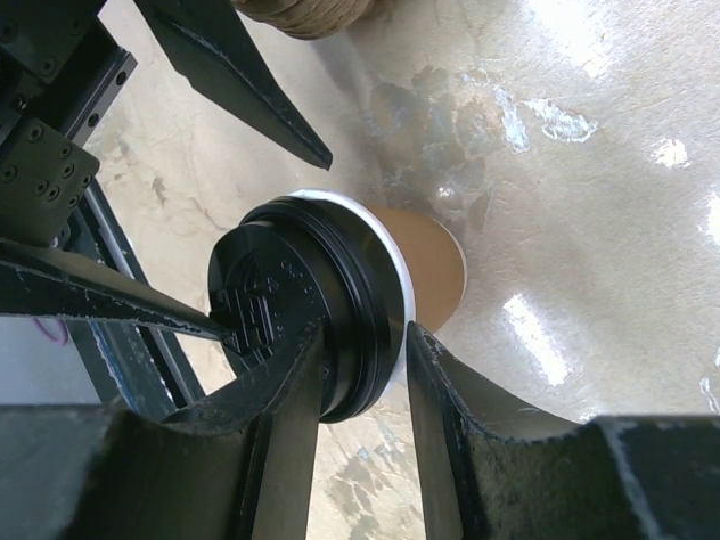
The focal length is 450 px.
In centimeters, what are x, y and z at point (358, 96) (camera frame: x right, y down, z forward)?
(-0.1, -9.8, 25.4)

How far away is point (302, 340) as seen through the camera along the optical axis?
4.89 inches

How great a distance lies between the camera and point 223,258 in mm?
176

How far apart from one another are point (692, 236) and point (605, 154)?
0.048 metres

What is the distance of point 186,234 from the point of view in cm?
35.6

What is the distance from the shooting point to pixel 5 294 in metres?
0.124

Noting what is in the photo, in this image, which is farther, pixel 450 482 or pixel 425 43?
pixel 425 43

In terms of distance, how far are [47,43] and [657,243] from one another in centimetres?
22.9

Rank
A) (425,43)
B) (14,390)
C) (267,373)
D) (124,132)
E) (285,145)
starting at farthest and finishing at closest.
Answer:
(14,390), (124,132), (425,43), (285,145), (267,373)

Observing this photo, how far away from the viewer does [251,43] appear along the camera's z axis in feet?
0.499

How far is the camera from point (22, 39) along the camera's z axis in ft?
0.404

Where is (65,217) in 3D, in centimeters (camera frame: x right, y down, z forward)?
(-11.8, -2.1, 18.1)

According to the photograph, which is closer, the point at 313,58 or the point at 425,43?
the point at 425,43

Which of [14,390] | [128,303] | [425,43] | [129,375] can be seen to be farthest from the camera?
[14,390]

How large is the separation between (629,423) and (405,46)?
23.9cm

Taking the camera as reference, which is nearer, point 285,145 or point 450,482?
point 450,482

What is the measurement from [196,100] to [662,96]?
28.8 cm

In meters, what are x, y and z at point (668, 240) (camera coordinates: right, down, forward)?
(0.128, -0.012, 0.183)

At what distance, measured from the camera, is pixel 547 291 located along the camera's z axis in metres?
0.212

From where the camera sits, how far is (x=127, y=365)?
0.425 metres

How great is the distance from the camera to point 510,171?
0.214 meters

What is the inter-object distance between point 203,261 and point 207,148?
0.085 m

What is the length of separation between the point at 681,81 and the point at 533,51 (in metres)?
0.061
